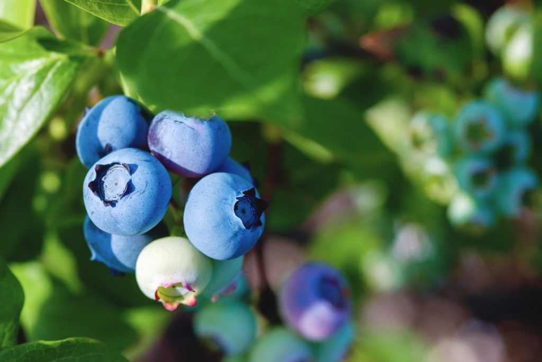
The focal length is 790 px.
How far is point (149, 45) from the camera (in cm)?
13.6
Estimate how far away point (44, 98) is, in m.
0.16
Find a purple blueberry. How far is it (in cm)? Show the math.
Location: (127, 193)
Opposite edges: (89, 217), (165, 168)
Size in pixels = sqrt((165 - 89)**2 + (217 - 168)**2) = 90 px
Real size ~ 1.6 cm
Depth = focal length * real size / size in pixels = 790 * 1.6 / 90 = 14.0 cm
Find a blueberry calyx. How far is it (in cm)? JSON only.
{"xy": [111, 182], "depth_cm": 13.8}
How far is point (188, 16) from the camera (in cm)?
13.6
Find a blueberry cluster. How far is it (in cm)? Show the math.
Location: (149, 196)
Opposite edges: (100, 102), (242, 312)
Size in pixels = sqrt((242 - 100)**2 + (312 - 102)**2) = 254 px
Real size ~ 4.6 cm
Depth = focal length * real size / size in pixels = 790 * 4.6 / 254 = 14.3 cm
